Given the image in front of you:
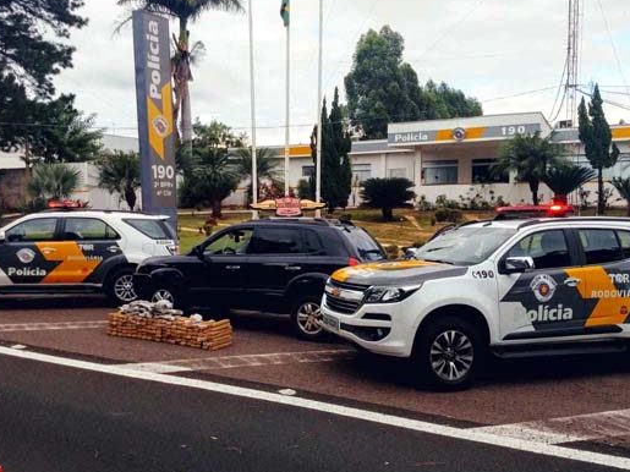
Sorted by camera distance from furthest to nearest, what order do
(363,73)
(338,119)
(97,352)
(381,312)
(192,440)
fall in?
(363,73) > (338,119) > (97,352) > (381,312) > (192,440)

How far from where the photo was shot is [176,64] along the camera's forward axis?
38640mm

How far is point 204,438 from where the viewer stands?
5508 mm

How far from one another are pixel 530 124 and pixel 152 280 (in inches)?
1094

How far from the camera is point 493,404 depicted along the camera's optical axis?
6821mm

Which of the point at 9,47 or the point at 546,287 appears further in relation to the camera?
the point at 9,47

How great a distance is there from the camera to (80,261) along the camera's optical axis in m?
11.8

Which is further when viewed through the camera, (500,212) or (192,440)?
(500,212)

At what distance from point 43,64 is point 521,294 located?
37163 millimetres

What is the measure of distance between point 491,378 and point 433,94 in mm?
62714

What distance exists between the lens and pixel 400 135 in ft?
124

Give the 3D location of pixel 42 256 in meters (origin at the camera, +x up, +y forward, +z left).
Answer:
(-0.34, 11.71, 4.63)

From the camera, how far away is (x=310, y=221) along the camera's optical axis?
1014cm

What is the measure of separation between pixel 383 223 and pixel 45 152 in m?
22.5

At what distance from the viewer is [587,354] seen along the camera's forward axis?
7825mm

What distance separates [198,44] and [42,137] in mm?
10827

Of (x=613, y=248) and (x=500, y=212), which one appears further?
(x=500, y=212)

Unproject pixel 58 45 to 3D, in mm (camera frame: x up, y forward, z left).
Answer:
(10993, 39845, 14846)

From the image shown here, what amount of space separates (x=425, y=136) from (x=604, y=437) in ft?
105

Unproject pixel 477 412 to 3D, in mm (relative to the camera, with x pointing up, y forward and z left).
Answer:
(-1645, 6507, -1513)

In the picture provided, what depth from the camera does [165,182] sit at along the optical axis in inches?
645

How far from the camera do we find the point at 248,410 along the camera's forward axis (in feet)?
20.7

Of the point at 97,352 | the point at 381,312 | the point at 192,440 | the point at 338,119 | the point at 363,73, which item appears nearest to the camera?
the point at 192,440
